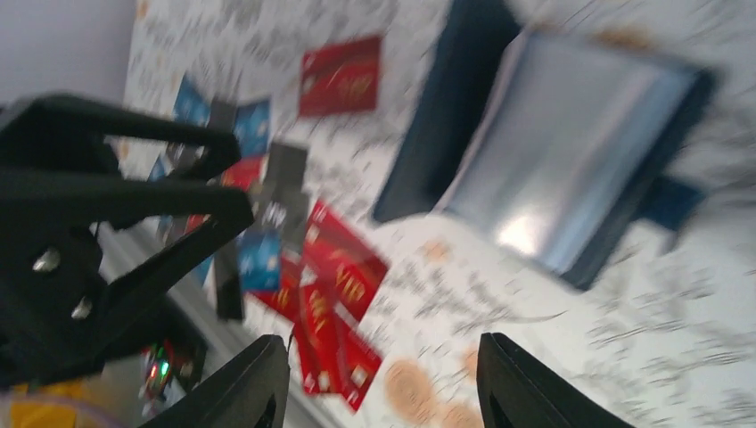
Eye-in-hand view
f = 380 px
- How far is the blue VIP card at (258, 245) from the end of the gripper fingers, in centimeters?
- About 27.3 cm
- from the fingertips, is the red VIP card at (342, 66) under 50 cm away
- Yep
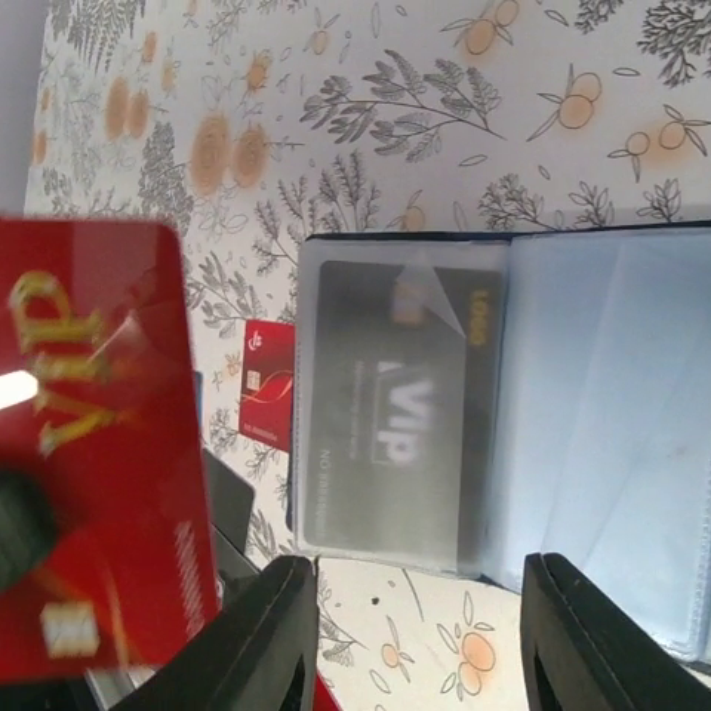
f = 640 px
- How far is the black card at (405, 344) from the end of the gripper fingers, in centimeters?
- About 9.6 cm
- from the fingertips, is the red VIP credit card at (265, 414) under 30 cm away
- Yep
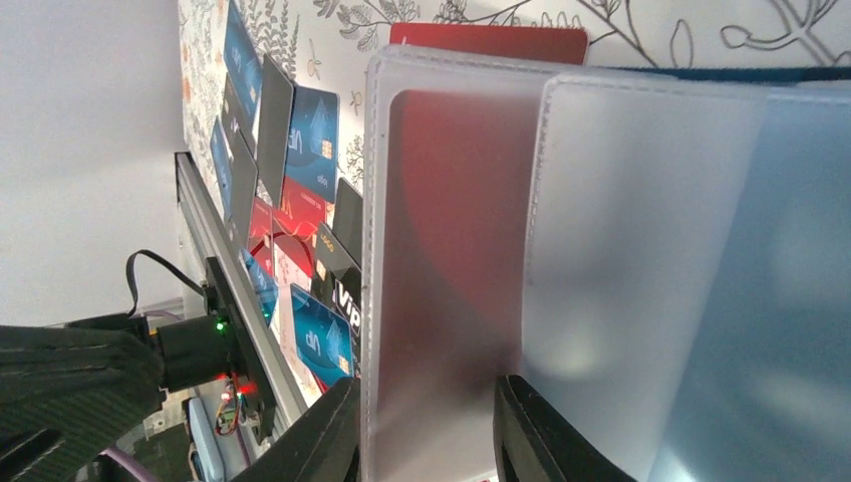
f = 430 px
- How far is the red card at (518, 42) from the end of the gripper fingers, in centimeters?
- About 9.3 cm
- from the fingertips, is the black VIP card at (276, 94) under 12 cm away
- Nope
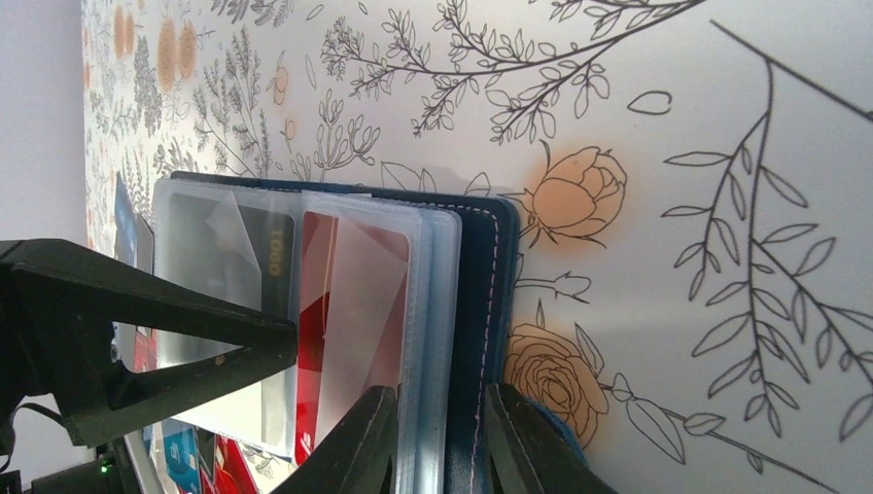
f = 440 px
- How far is the card holder at (489, 215) from the end of the gripper fingers, in centimeters?
- About 4.2 cm
